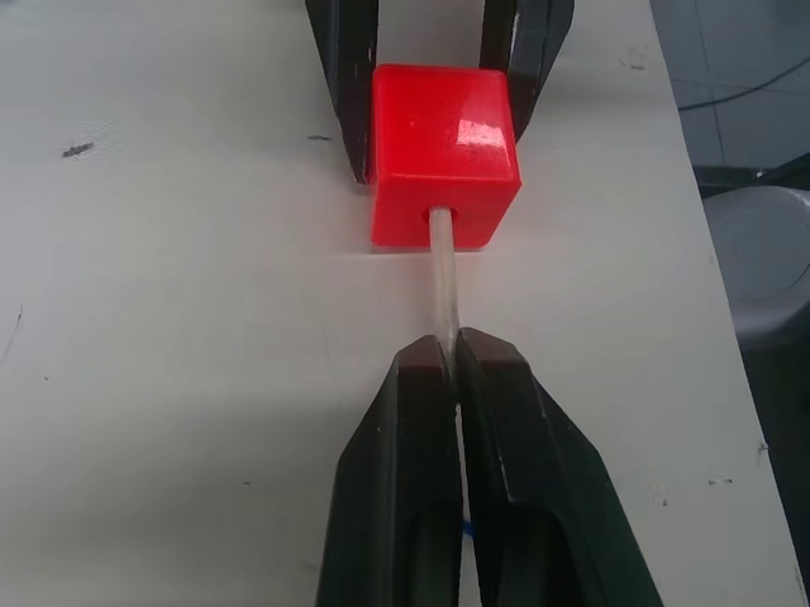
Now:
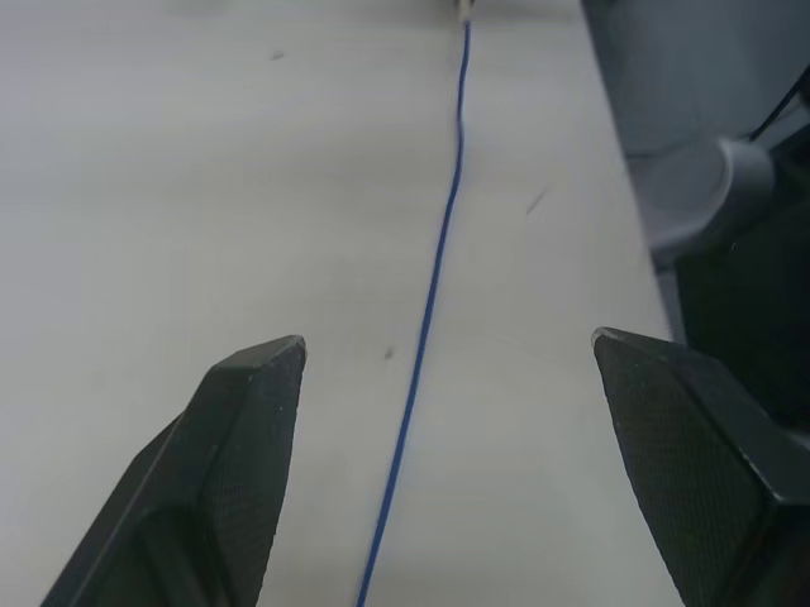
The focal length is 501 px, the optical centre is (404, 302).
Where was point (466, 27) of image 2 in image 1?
hidden
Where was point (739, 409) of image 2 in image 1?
on the gripper
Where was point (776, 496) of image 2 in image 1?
on the gripper
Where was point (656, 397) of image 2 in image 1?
on the gripper
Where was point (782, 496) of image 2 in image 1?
on the gripper
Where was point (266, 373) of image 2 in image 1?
on the gripper
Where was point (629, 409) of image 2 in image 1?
on the gripper
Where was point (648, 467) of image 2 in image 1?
on the gripper
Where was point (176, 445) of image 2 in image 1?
on the gripper
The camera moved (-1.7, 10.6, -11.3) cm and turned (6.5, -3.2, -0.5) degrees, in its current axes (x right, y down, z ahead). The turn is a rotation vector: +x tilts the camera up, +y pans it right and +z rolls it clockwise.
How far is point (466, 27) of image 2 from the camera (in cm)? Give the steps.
In image 1: hidden, so can't triangulate
Estimated depth ≈ 25.8 cm
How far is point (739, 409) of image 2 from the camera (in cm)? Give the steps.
In image 1: it moves with the camera, so can't triangulate
Estimated depth ≈ 6.5 cm
